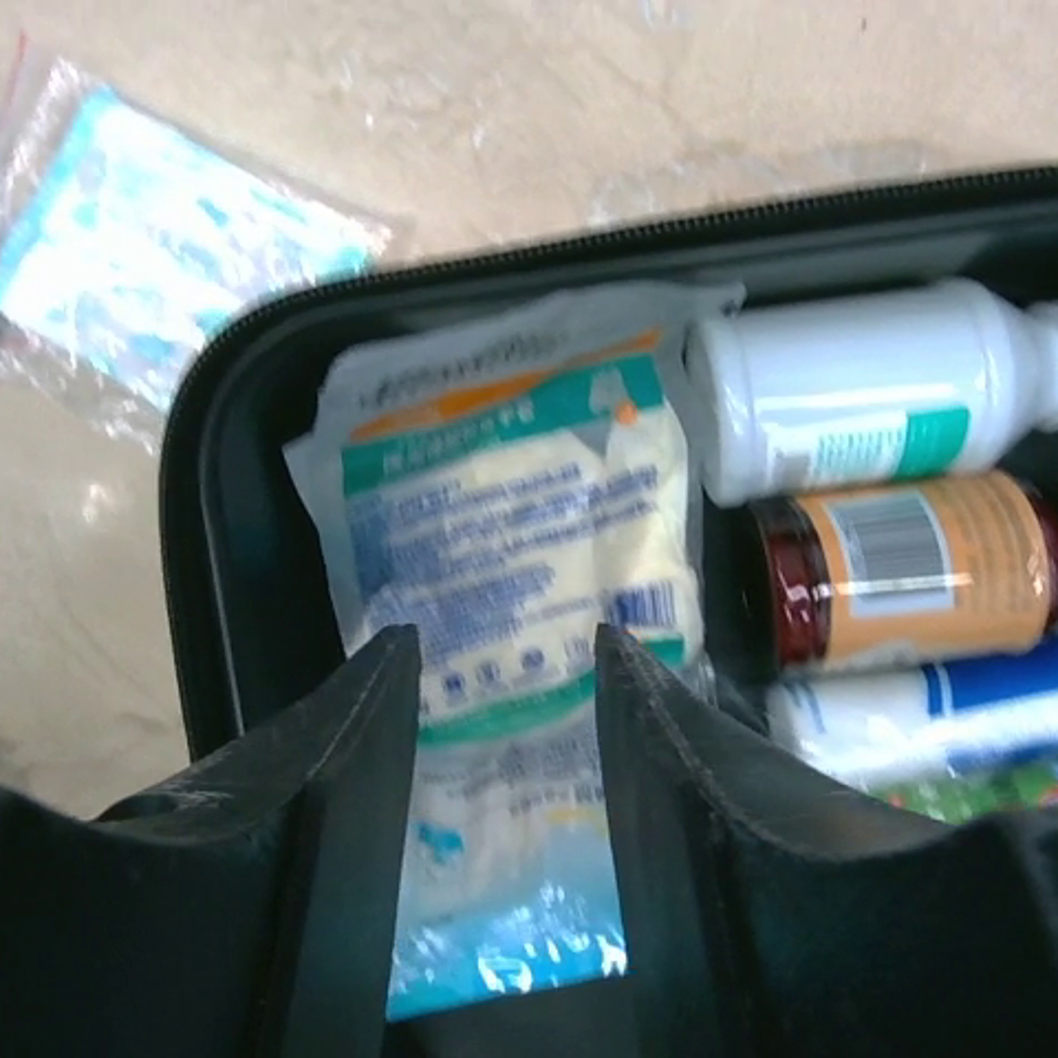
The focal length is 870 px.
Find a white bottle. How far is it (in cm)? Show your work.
Pixel: (904, 384)
Edges: (912, 290), (938, 471)
Size in pixels = √((938 − 912)² + (471 − 290)²) = 183 px
Physical size ≈ 4.1 cm
Distance from the camera = focal length × physical size ÷ size in pixels = 870 × 4.1 ÷ 183 = 19.5 cm
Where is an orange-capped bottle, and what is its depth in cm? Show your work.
Pixel: (948, 567)
Edges: (967, 480), (987, 651)
Size in pixels = √((987 − 967)² + (651 − 480)²) = 172 px
Physical size ≈ 3.9 cm
Distance from the camera = focal length × physical size ÷ size in pixels = 870 × 3.9 ÷ 172 = 19.7 cm
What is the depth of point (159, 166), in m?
0.240
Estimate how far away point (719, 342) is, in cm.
19.0
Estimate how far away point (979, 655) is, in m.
0.203
